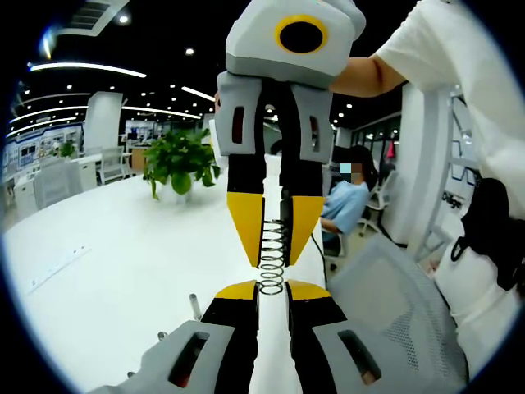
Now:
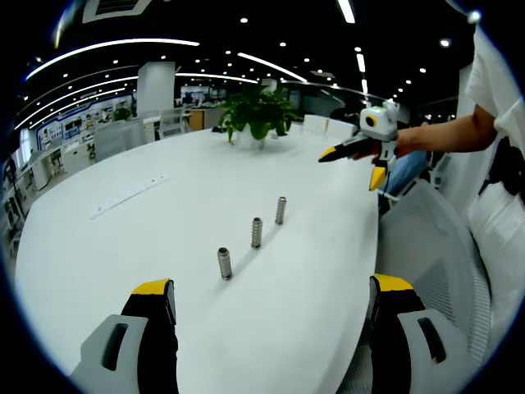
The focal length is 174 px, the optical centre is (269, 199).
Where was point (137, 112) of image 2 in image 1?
[83, 147]
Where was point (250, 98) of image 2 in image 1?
[172, 144]
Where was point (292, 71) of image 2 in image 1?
hidden
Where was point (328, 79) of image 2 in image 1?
[269, 111]
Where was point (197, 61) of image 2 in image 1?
[143, 94]
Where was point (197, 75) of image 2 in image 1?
[142, 109]
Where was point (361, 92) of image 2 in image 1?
hidden
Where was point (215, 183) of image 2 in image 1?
[131, 259]
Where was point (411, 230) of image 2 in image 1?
[367, 301]
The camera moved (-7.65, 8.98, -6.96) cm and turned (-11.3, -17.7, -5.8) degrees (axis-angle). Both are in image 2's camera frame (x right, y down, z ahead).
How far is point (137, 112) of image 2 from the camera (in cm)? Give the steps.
Same point in image 1: (83, 147)
Lens distortion: too large to triangulate
Depth by eye ≈ 351.3 cm
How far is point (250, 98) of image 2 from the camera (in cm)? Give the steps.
Same point in image 1: (172, 144)
Lens distortion: too large to triangulate
Depth by eye ≈ 64.5 cm
